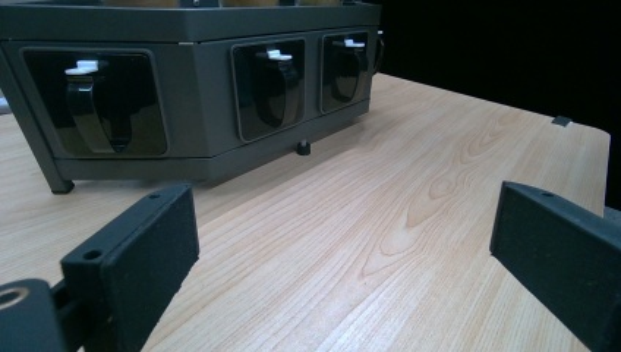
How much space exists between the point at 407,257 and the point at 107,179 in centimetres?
25.8

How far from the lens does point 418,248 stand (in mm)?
234

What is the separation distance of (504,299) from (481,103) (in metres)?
0.52

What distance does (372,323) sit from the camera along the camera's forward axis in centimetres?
17.6

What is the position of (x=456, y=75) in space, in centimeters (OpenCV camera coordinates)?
(40.9, -28.4, 88.9)

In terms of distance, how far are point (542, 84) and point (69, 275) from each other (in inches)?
35.73

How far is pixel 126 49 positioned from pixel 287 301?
0.676ft

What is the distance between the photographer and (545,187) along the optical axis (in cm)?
33.5

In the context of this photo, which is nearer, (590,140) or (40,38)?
(40,38)

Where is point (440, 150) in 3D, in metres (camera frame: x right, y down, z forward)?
(0.162, -0.033, 0.397)

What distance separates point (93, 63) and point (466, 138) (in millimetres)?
432

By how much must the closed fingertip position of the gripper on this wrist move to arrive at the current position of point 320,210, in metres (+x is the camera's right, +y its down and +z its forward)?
(-0.002, 0.020, 0.151)

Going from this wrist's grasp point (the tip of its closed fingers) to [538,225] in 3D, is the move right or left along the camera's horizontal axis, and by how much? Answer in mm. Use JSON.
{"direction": "right", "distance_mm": 48}

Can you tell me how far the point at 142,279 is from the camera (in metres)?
0.07

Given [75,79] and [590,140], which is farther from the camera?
[590,140]

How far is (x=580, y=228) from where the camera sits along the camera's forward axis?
69mm

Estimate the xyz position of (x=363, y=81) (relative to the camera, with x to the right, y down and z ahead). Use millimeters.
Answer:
(62, -111, 371)

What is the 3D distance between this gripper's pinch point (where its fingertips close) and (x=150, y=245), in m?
0.06

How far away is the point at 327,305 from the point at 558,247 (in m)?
0.13

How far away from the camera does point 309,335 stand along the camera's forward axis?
6.57 inches

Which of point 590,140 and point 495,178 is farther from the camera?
point 590,140

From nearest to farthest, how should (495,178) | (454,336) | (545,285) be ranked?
1. (545,285)
2. (454,336)
3. (495,178)

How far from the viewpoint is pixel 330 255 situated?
220 mm

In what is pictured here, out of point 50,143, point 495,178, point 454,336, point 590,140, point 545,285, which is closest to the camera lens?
point 545,285

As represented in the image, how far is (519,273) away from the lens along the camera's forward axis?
0.09 metres

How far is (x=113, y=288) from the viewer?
2.40 inches

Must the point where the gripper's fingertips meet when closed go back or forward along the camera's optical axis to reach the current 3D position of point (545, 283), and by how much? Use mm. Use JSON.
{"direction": "back", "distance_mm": 35}
